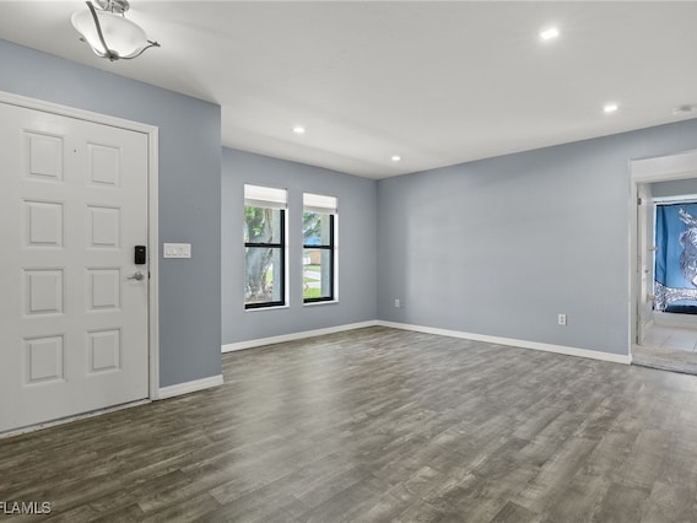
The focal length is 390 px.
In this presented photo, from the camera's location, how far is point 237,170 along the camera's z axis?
5.16 meters

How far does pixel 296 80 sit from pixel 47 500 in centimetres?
304

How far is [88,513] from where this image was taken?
1798 millimetres

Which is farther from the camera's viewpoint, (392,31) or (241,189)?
(241,189)

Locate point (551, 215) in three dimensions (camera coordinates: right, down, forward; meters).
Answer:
(2.57, -0.58, 4.92)

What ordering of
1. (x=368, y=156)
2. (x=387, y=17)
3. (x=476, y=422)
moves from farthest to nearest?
(x=368, y=156), (x=476, y=422), (x=387, y=17)

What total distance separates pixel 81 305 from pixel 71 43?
1.78 meters

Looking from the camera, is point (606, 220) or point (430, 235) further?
point (430, 235)

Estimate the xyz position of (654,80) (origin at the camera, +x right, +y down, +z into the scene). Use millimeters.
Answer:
(2415, -1428, 3039)

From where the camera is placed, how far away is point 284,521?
5.64 ft

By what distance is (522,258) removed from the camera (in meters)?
5.17

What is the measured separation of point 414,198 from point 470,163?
109 cm

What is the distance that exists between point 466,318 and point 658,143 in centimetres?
307

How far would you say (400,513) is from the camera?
5.75ft

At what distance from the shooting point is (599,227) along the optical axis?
178 inches

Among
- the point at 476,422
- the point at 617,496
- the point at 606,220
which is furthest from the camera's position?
the point at 606,220

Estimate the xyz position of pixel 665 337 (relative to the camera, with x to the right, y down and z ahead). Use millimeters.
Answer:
(4731, 1124, 5742)

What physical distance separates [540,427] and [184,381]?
111 inches

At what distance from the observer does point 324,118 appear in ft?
13.2

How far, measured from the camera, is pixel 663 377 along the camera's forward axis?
3.77m

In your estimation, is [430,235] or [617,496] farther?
[430,235]

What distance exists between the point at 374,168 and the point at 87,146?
13.2ft

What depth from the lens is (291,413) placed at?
2965mm
